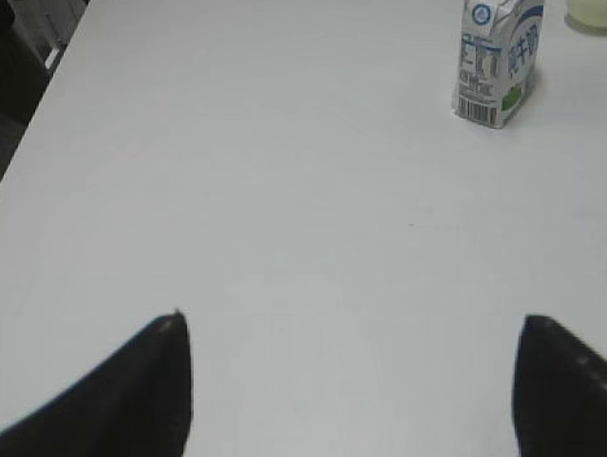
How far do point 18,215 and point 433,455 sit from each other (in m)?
0.34

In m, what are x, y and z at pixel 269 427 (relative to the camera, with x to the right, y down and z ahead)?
(-0.018, 0.108, 0.355)

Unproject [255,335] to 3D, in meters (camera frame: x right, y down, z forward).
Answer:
(-0.029, 0.064, 0.393)

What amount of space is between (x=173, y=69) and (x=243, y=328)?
0.29m

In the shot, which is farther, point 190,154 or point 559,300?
point 190,154

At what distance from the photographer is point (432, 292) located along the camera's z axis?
0.40 meters

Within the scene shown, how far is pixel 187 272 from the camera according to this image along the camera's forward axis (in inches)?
16.93

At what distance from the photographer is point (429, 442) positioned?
1.115 feet

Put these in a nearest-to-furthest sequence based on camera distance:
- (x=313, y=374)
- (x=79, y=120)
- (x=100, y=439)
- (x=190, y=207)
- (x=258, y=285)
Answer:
1. (x=100, y=439)
2. (x=313, y=374)
3. (x=258, y=285)
4. (x=190, y=207)
5. (x=79, y=120)

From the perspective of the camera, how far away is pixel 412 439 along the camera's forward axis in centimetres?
34.1

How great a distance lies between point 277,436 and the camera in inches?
13.85

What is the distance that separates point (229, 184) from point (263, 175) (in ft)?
0.09

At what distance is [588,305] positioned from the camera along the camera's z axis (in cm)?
37.9

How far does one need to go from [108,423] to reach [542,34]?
1.859 feet

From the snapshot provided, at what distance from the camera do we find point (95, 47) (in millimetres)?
618

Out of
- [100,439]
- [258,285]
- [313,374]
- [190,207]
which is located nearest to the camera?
[100,439]

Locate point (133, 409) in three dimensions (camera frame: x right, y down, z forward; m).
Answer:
(-0.024, 0.026, 0.095)

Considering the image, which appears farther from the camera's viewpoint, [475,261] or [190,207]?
[190,207]

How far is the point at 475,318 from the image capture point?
0.38 meters

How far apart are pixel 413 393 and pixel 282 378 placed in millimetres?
75

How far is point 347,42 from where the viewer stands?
58.4 cm

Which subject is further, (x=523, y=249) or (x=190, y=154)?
(x=190, y=154)

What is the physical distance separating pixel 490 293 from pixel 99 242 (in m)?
0.27
